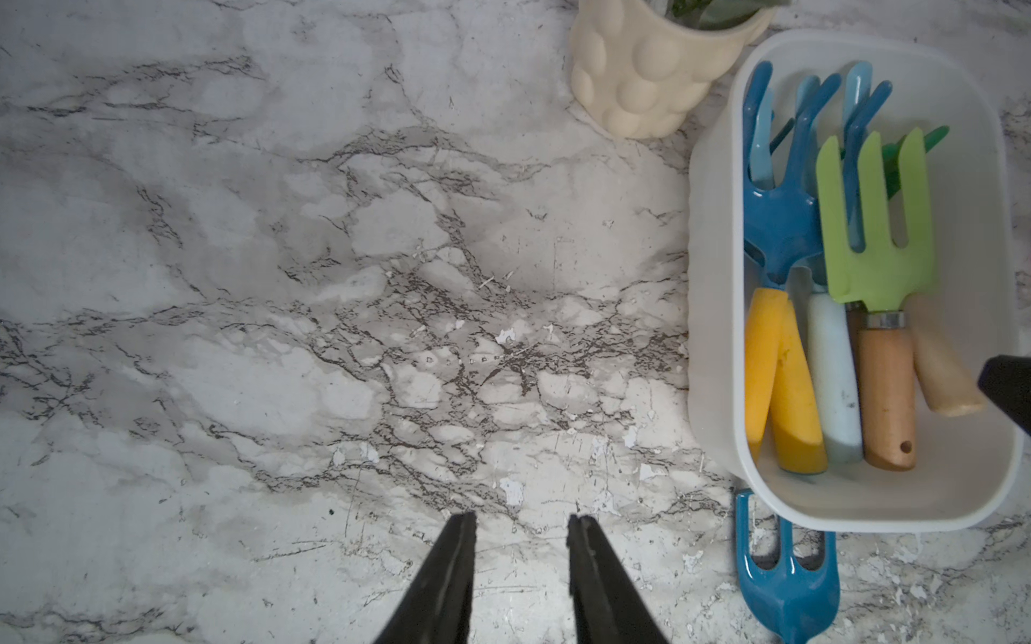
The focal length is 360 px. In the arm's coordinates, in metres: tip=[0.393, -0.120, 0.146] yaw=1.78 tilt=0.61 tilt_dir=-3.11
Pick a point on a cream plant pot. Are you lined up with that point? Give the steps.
Cream plant pot: pixel (646, 63)
Spot straight below the gripper: (494, 444)
Offset right in the image ~ 0.072 m
Offset up in the image ~ 0.187 m
Image right, in the arm's axes = (cos(yaw), sin(yaw)) = (cos(1.78), sin(1.78)) = (-0.208, 0.978)
Image up, in the arm's axes = (-sin(yaw), cos(yaw)) = (-0.978, -0.208)
Move = offset right * image right + offset up * image up = 0.072 * (-0.208, 0.978) + 0.187 * (-0.978, -0.208) = (-0.198, 0.032) m
Target = tip + move = (0.393, -0.120) + (-0.198, 0.032) = (0.195, -0.088) m
Length of the move = sqrt((-0.198)**2 + 0.032**2) = 0.201 m
Lined up (within 0.02 m)? 0.201 >= 0.02, so no
